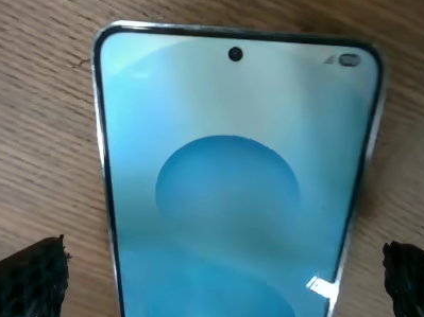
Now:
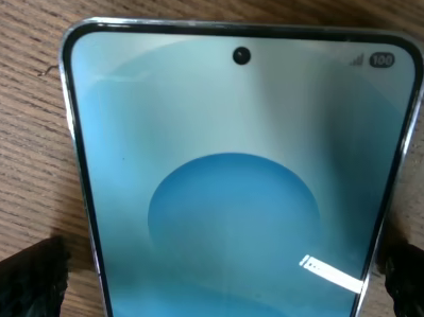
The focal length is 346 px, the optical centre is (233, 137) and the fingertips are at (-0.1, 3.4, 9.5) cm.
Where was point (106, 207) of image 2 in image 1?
[121, 177]
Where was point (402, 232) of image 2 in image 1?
[379, 218]
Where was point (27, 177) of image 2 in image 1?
[56, 153]
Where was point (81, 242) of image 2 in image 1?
[97, 213]
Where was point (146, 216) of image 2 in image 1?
[154, 185]
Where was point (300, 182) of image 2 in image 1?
[284, 162]
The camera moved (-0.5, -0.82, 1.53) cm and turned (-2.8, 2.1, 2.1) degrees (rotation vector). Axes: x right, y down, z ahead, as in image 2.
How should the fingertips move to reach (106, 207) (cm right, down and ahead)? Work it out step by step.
In image 1: (121, 177)
Lens distortion: small
With the camera's turn undone = (121, 177) rotated by (2.8, -2.1, -2.1) degrees = (109, 165)
Disparity in y = 165 - 207 = -42 px
Pixels from centre = 165 - 137 = 28 px
Depth = (focal length · move down - pixels from centre · move ahead) / disparity = (346 · (-0.82) - 28 · 1.53) / (-42) = (-283.72 - 42.84) / (-42) = -326.56 / (-42) = 7.8 cm
Right of the camera = (x - centre x) · depth / focal length = (106 - 233) · 7.8 / 346 = -2.9 cm
Down from the camera = (y - centre y) · depth / focal length = (207 - 137) · 7.8 / 346 = 1.6 cm
Offset = (right, down, depth) - fingertips = (-2.9, 1.6, 7.8) - (-0.1, 3.4, 9.5) = (-2.8, -1.8, -1.7) cm
Between the fingers? no
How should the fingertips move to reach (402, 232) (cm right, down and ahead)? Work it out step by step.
In image 1: (379, 218)
Lens distortion: small
With the camera's turn undone = (379, 218) rotated by (2.8, -2.1, -2.1) degrees = (365, 194)
Disparity in y = 194 - 232 = -38 px
Pixels from centre = 194 - 137 = 57 px
Depth = (focal length · move down - pixels from centre · move ahead) / disparity = (346 · (-0.82) - 57 · 1.53) / (-38) = (-283.72 - 87.21) / (-38) = -370.93 / (-38) = 9.8 cm
Right of the camera = (x - centre x) · depth / focal length = (402 - 233) · 9.8 / 346 = 4.8 cm
Down from the camera = (y - centre y) · depth / focal length = (232 - 137) · 9.8 / 346 = 2.7 cm
Offset = (right, down, depth) - fingertips = (4.8, 2.7, 9.8) - (-0.1, 3.4, 9.5) = (4.9, -0.7, 0.3) cm
Between the fingers? maybe
